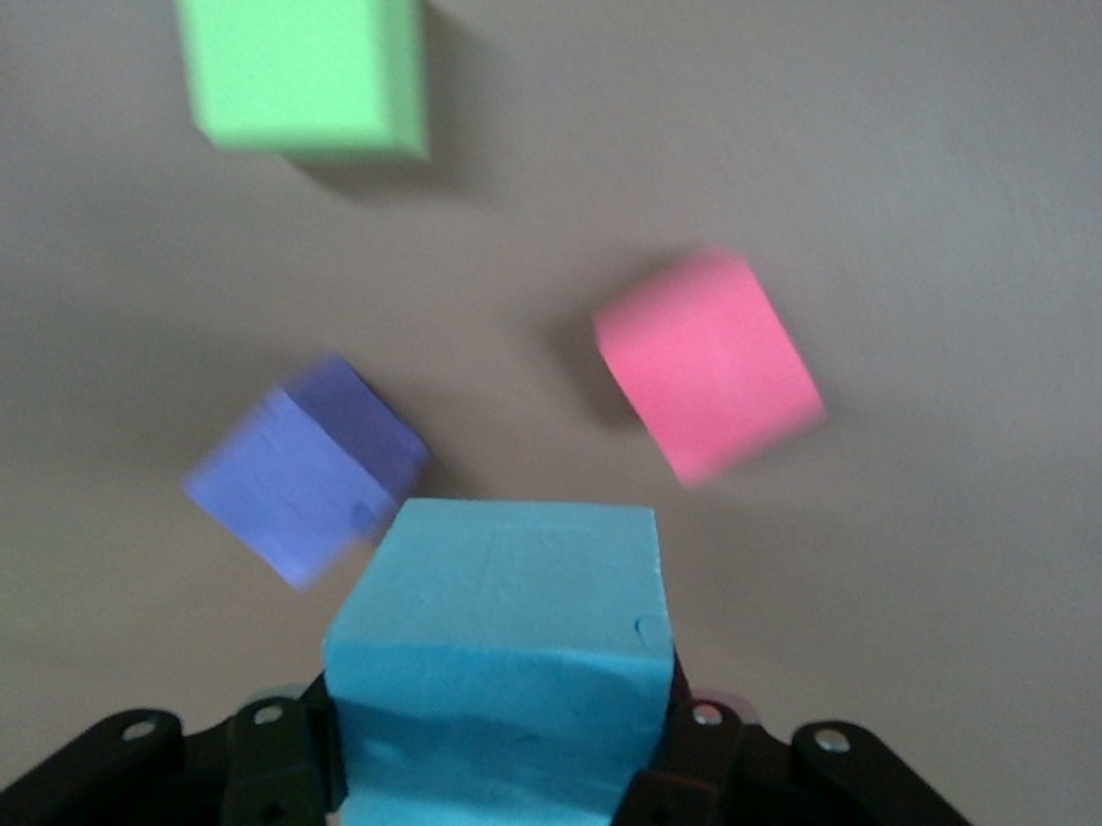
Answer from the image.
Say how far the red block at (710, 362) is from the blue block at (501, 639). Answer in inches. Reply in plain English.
The 3D distance between the red block at (710, 362) and the blue block at (501, 639) comes to 5.5 in.
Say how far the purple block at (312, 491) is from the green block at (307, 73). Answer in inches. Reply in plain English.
The 3D distance between the purple block at (312, 491) and the green block at (307, 73) comes to 5.8 in.
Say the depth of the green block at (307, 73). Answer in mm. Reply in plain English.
In camera coordinates, the green block at (307, 73) has a depth of 210 mm.
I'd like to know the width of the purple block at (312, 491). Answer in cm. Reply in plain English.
The purple block at (312, 491) is roughly 8.2 cm across.
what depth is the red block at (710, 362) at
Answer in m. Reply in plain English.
Looking through the camera, the red block at (710, 362) is about 0.232 m away.
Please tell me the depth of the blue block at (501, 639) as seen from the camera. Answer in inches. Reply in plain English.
The camera sees the blue block at (501, 639) at a depth of 4.9 in.
